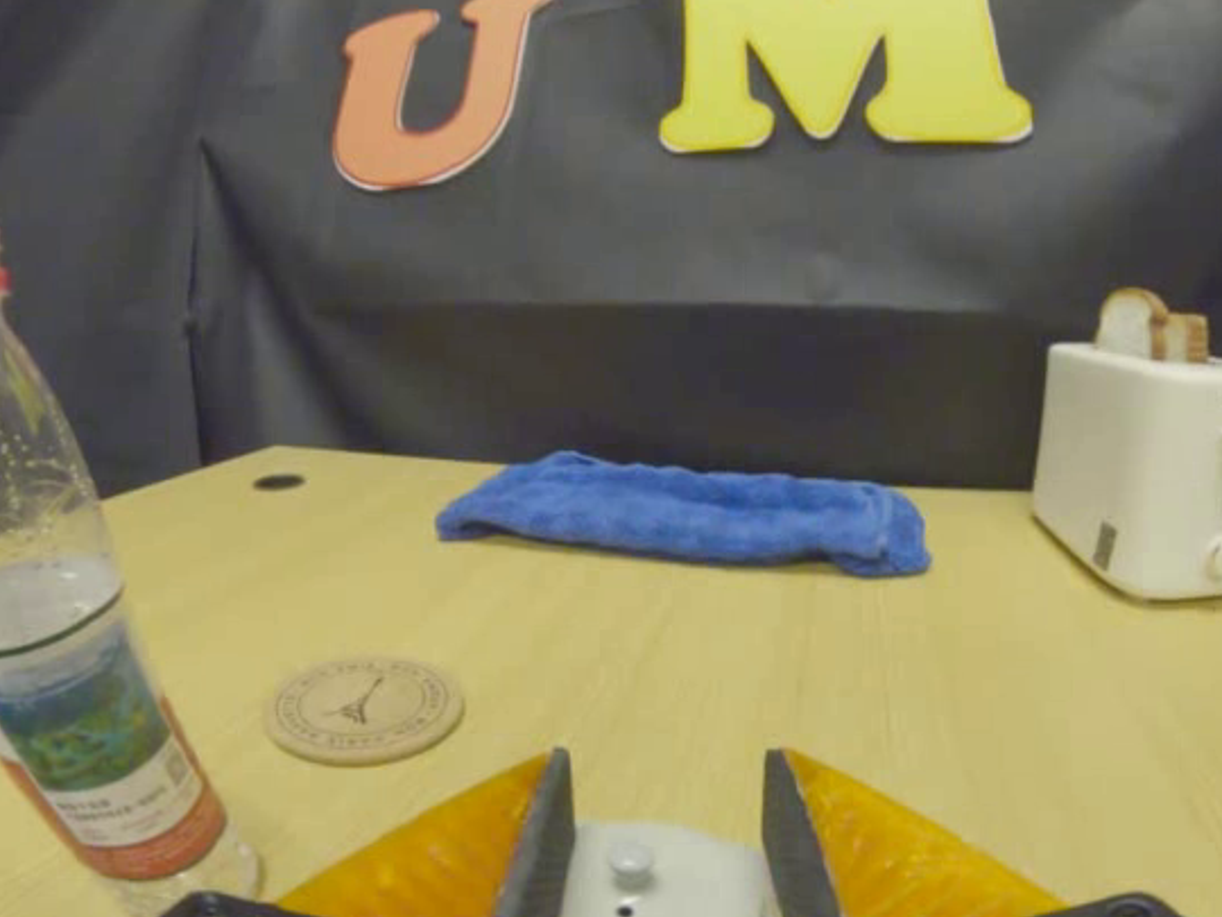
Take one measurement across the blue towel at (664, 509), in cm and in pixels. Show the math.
Real size ≈ 36.4 cm
Edges: (469, 492), (922, 532)
Apparent size = sqrt((922 - 469)^2 + (532 - 492)^2) = 455 px
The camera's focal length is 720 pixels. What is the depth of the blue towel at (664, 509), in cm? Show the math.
Depth = focal length * real size / apparent size = 720 * 36.4 / 455 = 57.6 cm
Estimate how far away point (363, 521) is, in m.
0.571
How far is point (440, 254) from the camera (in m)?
0.761
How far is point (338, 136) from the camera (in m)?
0.814
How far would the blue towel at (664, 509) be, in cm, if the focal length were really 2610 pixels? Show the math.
Depth = focal length * real size / apparent size = 2610 * 36.4 / 455 = 208.8 cm
